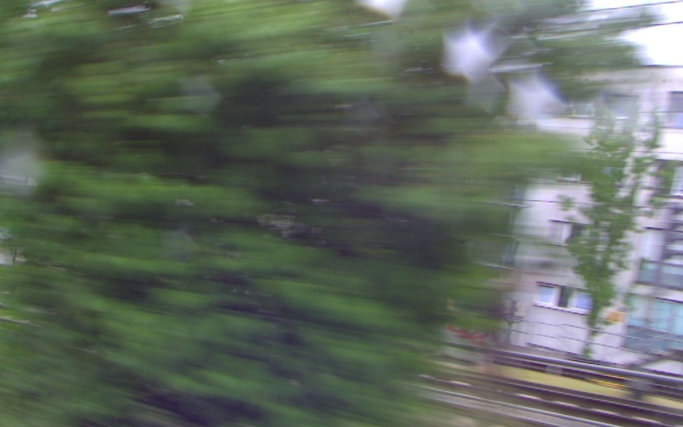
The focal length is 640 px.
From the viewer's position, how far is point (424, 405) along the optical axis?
411 centimetres

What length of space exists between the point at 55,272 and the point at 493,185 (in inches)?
113

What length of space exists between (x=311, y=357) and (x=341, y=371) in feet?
1.62

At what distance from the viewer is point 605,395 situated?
40.3 feet

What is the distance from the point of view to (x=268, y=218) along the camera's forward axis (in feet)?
12.1

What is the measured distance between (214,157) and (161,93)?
54cm

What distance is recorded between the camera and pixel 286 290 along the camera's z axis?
3285 millimetres

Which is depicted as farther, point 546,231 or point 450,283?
point 450,283

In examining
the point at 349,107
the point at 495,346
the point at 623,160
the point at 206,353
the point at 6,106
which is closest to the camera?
the point at 349,107

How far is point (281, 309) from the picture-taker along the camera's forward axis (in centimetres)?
352

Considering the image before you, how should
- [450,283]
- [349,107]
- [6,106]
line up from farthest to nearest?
[6,106]
[450,283]
[349,107]

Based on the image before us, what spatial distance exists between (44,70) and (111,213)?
0.80 metres

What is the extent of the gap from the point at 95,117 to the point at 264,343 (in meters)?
1.50

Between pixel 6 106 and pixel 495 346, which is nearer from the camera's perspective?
pixel 6 106

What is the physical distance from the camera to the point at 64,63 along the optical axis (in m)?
3.56

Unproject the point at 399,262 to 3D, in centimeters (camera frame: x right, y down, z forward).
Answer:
(30, 25, 337)

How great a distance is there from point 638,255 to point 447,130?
27.1 m

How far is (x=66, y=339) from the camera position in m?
4.21

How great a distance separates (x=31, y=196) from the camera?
4.26 metres

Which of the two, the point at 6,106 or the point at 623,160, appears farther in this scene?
the point at 6,106

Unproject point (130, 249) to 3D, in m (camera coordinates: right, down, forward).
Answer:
(-1.20, 0.19, 3.62)

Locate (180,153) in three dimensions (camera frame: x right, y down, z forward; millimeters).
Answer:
(-966, -341, 3881)

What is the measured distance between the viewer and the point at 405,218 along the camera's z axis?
330cm
